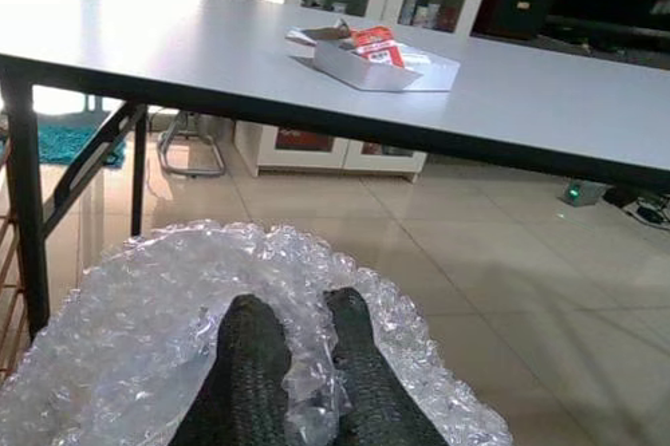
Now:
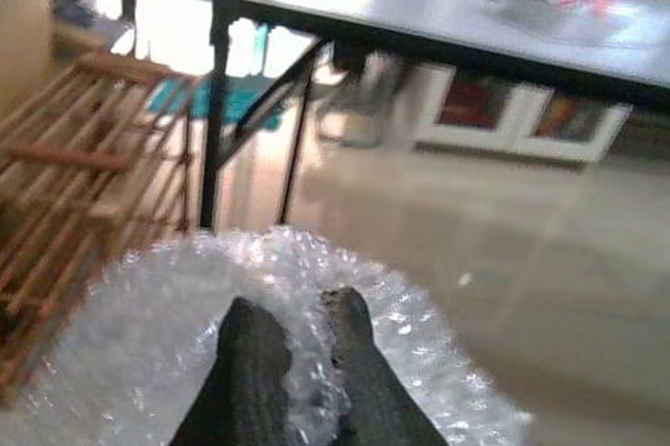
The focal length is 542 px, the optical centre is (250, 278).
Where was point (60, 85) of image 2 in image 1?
out of view
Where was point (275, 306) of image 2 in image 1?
moved
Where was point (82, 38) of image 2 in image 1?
out of view
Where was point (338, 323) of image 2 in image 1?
on the gripper
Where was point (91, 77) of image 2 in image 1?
out of view
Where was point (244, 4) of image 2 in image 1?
[41, 66]
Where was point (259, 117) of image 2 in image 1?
[85, 173]
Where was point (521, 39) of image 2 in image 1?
[333, 90]
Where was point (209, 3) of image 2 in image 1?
[0, 66]
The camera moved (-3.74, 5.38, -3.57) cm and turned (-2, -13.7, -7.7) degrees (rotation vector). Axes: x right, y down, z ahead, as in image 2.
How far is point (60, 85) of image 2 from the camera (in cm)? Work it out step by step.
Match in image 1: out of view, so can't triangulate
Estimated depth ≈ 95.7 cm
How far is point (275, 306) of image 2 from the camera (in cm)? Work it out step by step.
Match in image 1: it moved, so can't triangulate
Estimated depth ≈ 9.1 cm
